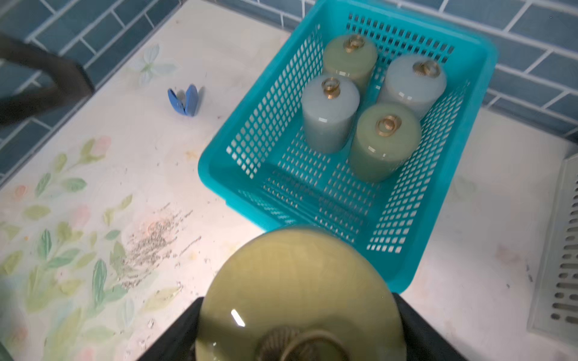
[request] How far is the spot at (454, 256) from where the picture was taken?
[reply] I'd say 0.294 metres.
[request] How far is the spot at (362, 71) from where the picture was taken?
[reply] I'd say 0.302 metres.
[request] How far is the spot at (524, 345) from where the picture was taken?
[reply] I'd say 0.256 metres.
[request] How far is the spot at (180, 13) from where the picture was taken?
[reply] I'd say 0.518 metres.
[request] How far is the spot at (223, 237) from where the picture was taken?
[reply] I'd say 0.326 metres.
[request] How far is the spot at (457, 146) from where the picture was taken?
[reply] I'd say 0.230 metres.
